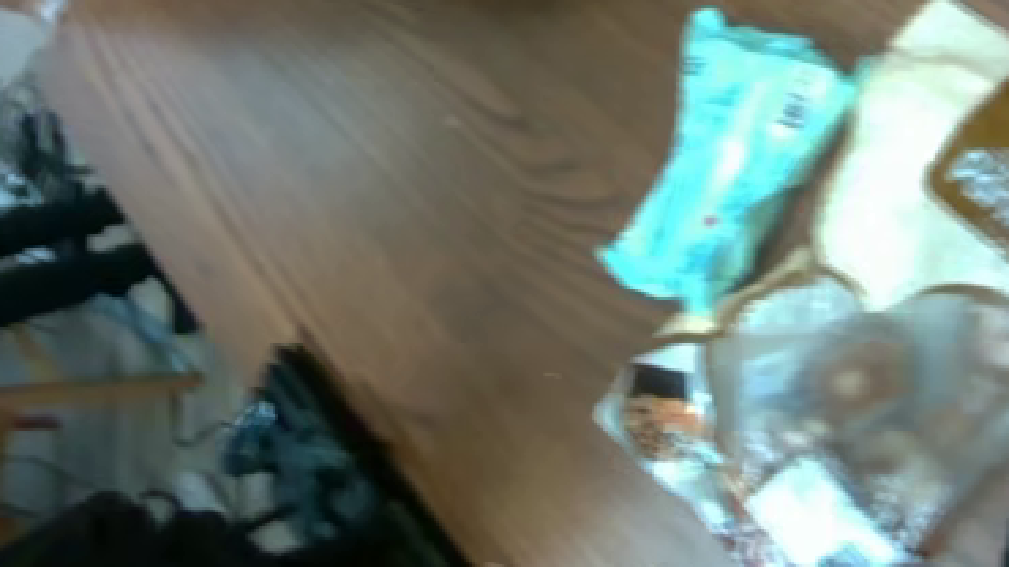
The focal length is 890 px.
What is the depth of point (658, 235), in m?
0.359
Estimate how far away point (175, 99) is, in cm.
62.5
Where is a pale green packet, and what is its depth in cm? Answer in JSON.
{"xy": [767, 91], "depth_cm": 34.5}
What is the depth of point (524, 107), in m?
0.452
